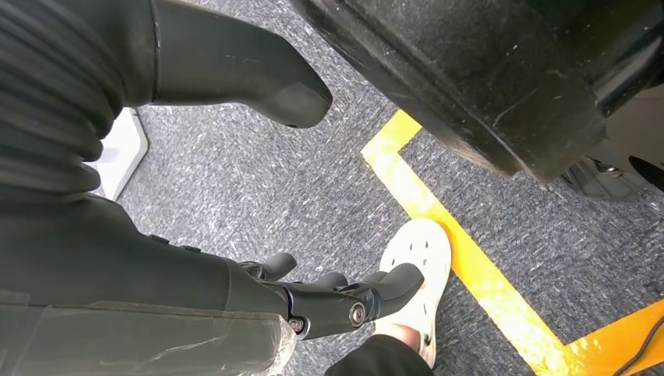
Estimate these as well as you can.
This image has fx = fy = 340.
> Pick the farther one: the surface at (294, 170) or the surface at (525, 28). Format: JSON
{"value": "surface at (294, 170)"}
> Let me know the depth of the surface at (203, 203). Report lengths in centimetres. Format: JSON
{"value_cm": 114.3}
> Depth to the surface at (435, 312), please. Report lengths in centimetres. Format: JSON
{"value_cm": 60.2}
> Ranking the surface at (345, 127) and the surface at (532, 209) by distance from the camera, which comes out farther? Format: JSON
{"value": "surface at (345, 127)"}
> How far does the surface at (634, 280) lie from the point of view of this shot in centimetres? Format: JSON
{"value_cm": 47.5}
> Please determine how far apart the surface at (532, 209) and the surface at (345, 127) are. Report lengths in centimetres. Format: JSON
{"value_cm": 42.8}
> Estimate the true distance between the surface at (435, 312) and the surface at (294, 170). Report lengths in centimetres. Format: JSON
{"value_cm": 49.3}
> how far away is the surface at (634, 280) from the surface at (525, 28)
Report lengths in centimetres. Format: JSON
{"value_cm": 60.3}
